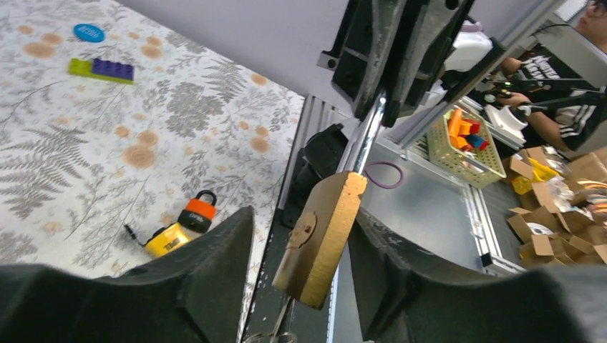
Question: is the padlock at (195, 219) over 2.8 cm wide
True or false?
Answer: true

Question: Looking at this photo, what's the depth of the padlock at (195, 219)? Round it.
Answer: 44 cm

